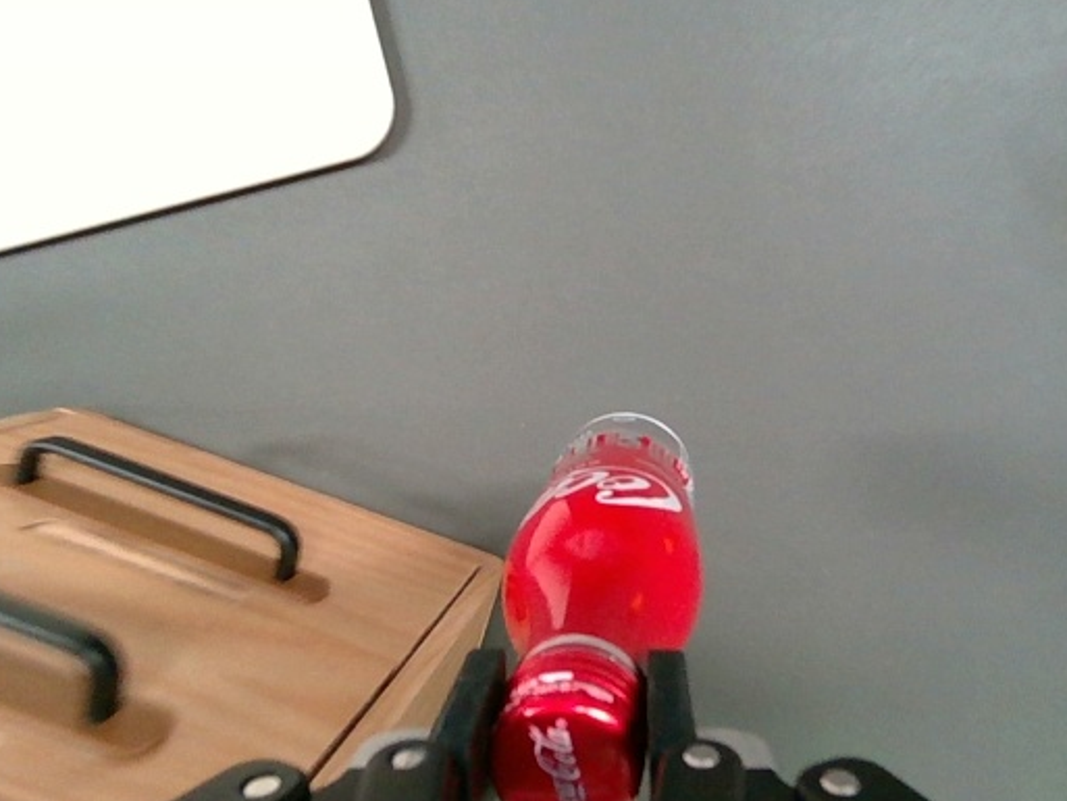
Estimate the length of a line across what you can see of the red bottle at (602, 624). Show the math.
True size ≈ 4.6 cm
Opposite edges: (506, 618), (690, 630)
Size in the image = √((690 - 506)² + (630 - 618)²) = 184 px
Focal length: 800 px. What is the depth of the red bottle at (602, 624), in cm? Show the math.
Depth = focal length × true size / size in the image = 800 × 4.6 / 184 = 20.0 cm
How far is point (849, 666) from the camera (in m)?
0.56
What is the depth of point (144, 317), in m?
0.55
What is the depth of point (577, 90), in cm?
49.6
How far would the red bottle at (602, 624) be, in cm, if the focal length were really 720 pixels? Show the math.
Depth = focal length × true size / size in the image = 720 × 4.6 / 184 = 18.0 cm
